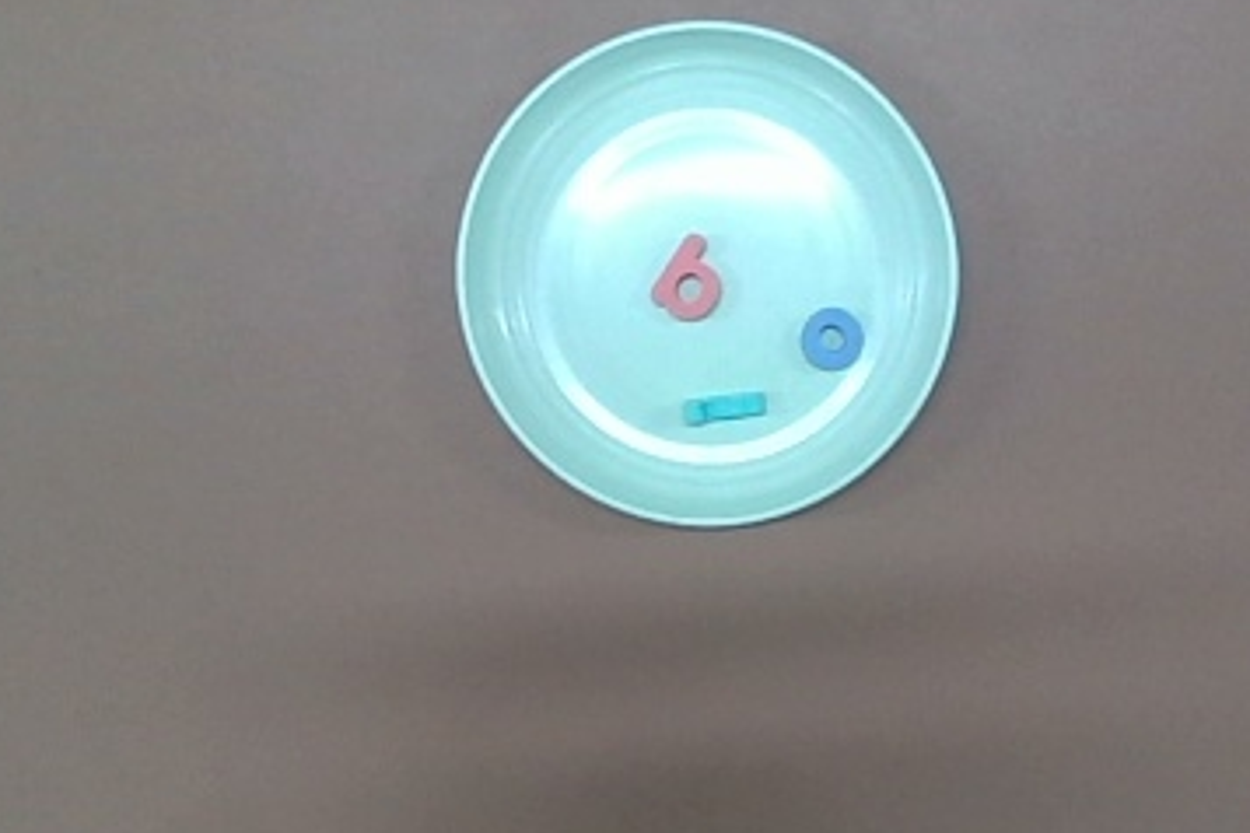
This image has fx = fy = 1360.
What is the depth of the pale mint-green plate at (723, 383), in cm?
53.5
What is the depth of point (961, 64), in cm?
54.8
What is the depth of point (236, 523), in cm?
57.4
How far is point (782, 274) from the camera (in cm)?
55.3
